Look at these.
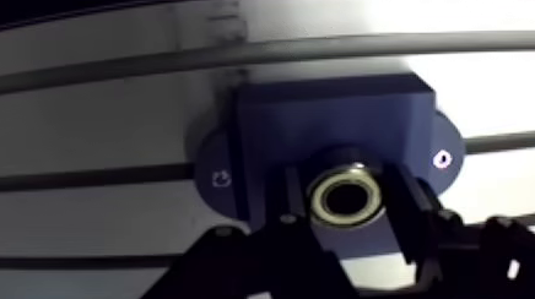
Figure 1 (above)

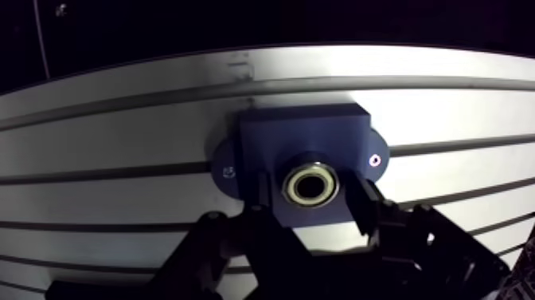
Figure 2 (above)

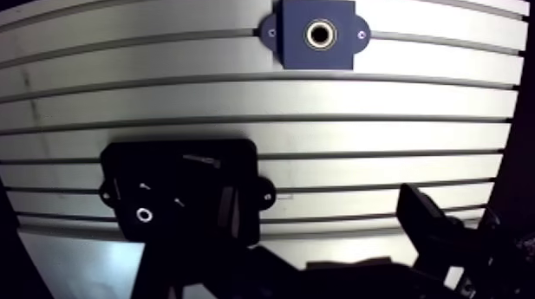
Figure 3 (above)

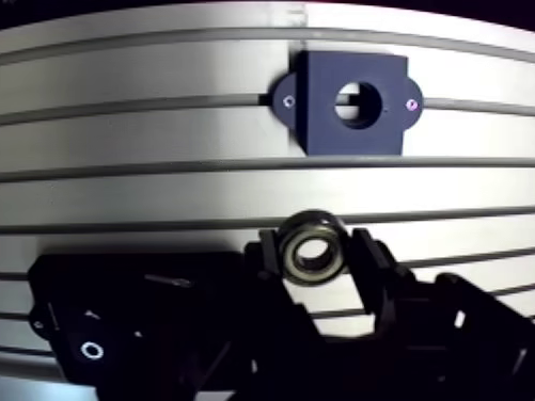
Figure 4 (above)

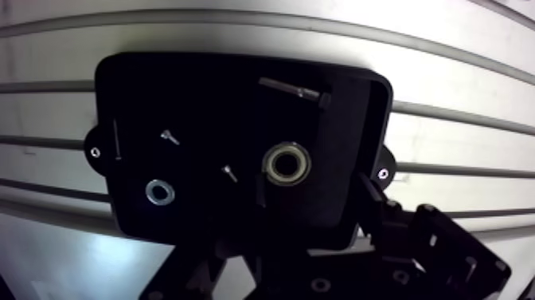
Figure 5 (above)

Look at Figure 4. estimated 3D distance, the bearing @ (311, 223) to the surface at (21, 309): 33.2 centimeters
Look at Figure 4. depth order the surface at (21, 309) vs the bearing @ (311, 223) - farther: the surface at (21, 309)
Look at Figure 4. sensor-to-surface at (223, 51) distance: 28.0 centimeters
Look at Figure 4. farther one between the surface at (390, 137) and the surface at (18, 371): the surface at (18, 371)
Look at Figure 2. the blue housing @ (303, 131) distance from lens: 17.0 centimeters
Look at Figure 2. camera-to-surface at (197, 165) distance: 20.8 centimeters
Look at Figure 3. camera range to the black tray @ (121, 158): 39.1 centimeters
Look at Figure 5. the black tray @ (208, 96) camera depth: 19.7 centimeters
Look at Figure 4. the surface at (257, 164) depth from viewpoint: 32.1 centimeters
